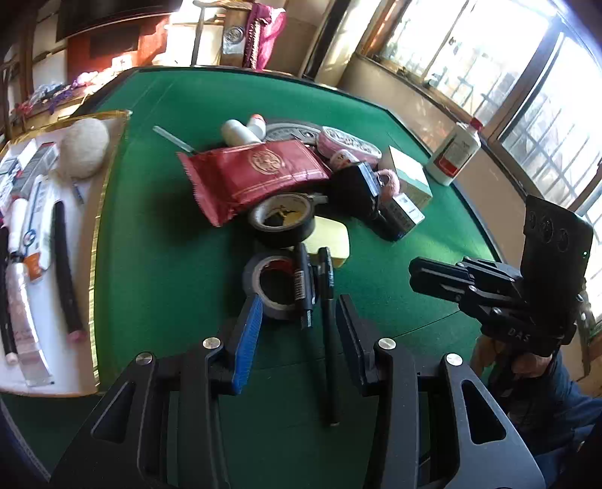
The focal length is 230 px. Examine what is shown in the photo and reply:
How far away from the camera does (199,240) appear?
0.635ft

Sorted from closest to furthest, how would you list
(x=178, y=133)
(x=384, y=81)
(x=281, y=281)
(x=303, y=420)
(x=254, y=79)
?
(x=303, y=420)
(x=281, y=281)
(x=178, y=133)
(x=254, y=79)
(x=384, y=81)

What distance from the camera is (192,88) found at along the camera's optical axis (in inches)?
14.44

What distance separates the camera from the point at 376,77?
4.612 feet

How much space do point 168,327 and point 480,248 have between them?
520 millimetres

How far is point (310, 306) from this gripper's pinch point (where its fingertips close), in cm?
3.0

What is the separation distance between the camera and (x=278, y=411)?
0.446 feet

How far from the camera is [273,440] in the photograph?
122 millimetres

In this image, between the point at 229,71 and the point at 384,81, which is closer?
the point at 229,71

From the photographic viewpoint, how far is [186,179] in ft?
0.747

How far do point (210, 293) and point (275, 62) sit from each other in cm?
215.2

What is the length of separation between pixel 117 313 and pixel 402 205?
1.030ft

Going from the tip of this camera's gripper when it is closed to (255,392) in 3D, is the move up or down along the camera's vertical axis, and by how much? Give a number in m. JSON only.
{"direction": "down", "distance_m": 0.069}

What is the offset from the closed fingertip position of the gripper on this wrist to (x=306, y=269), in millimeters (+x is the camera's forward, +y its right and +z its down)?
(42, 6, -18)

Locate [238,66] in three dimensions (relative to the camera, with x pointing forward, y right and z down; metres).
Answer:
(0.869, -0.296, -0.894)

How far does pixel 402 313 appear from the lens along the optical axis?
21.8cm

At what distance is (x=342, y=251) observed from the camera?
20.4 centimetres

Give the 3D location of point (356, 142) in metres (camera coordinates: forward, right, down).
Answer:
(0.332, 0.092, -0.163)

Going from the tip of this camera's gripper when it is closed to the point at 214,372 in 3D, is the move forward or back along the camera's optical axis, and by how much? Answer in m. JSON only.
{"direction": "back", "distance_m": 0.062}

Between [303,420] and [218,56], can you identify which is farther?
[218,56]

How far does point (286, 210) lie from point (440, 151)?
42.0 cm

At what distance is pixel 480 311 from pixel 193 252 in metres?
0.230

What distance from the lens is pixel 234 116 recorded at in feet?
1.093

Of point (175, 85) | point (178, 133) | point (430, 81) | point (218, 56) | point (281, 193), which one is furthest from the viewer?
point (430, 81)

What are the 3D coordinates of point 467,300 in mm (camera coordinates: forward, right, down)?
(131, 120, 39)

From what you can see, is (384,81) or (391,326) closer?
(391,326)

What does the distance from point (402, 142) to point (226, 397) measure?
0.631m
